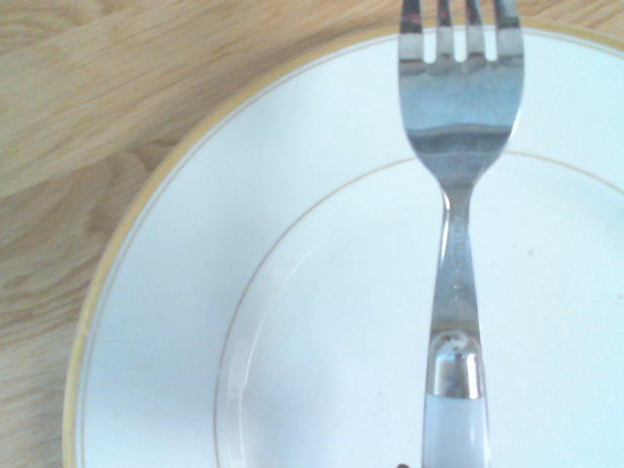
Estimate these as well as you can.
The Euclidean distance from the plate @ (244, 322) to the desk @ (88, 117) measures ninety-two millimetres.
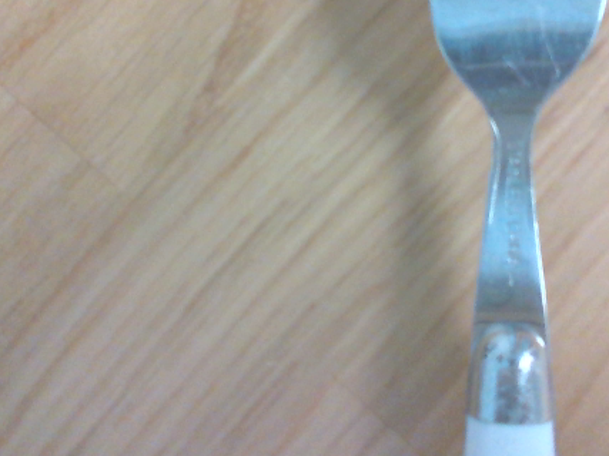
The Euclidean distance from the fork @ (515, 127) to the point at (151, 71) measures sixty-seven millimetres.
